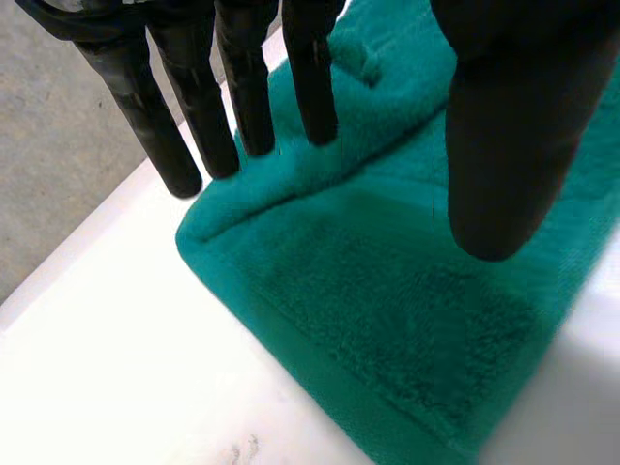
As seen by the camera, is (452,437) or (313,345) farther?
(313,345)

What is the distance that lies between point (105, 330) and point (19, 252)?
41.5 cm

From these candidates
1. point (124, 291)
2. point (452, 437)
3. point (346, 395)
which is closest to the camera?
point (452, 437)

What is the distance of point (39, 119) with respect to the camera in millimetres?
540

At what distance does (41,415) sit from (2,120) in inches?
17.89

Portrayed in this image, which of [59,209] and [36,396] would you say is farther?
[59,209]

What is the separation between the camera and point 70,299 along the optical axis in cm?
37.6

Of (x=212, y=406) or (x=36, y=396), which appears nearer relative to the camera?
(x=212, y=406)

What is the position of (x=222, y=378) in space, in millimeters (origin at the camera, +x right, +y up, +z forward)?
(-42, -67, 179)

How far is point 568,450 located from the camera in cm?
9.6

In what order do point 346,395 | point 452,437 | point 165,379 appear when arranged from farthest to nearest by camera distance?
point 165,379, point 346,395, point 452,437

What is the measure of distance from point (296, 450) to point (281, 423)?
0.013 metres

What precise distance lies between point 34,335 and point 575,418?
0.441 meters

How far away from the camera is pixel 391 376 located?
0.126 meters

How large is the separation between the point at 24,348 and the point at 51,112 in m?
0.352

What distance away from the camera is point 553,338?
0.373 feet

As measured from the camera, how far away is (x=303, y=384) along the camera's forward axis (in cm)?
14.9

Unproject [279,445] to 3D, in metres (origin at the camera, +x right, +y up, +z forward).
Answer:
(-0.012, -0.078, 0.140)

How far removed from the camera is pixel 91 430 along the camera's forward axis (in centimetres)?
21.1

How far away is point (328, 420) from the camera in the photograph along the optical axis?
0.135 m

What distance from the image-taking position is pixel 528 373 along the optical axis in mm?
110

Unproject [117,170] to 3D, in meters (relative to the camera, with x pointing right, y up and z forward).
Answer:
(-0.312, 0.106, 0.611)

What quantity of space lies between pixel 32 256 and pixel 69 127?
0.208 metres
